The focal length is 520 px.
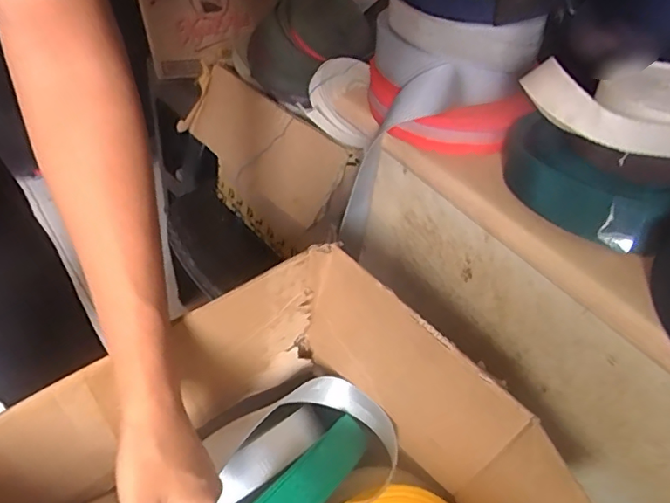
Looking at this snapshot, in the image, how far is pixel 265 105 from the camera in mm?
843

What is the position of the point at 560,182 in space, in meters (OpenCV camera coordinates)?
(0.162, -0.050, 0.364)

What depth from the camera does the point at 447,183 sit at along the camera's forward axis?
43.1cm

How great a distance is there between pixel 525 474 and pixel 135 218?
1.137 feet

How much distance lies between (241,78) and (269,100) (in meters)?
0.08

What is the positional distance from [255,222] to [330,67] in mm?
351

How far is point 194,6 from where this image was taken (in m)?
1.06

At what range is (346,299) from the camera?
1.607 ft

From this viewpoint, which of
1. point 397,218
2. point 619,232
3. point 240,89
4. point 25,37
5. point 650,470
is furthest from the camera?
point 240,89

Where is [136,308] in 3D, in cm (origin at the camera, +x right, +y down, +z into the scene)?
(-13.0, 3.8, 35.3)

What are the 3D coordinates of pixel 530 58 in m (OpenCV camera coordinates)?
(0.164, -0.162, 0.426)

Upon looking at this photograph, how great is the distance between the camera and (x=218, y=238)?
44.47 inches

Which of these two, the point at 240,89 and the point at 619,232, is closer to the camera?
the point at 619,232

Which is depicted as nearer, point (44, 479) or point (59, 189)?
point (59, 189)

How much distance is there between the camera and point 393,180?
531 millimetres

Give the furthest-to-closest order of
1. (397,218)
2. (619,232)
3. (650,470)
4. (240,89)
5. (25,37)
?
1. (240,89)
2. (397,218)
3. (650,470)
4. (619,232)
5. (25,37)

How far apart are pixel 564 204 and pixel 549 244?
1.20 inches

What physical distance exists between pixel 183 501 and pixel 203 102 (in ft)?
2.37

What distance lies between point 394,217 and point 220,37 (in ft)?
2.46

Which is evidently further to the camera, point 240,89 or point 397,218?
point 240,89

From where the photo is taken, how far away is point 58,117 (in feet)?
1.07

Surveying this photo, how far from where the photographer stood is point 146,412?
361mm

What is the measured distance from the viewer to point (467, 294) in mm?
511
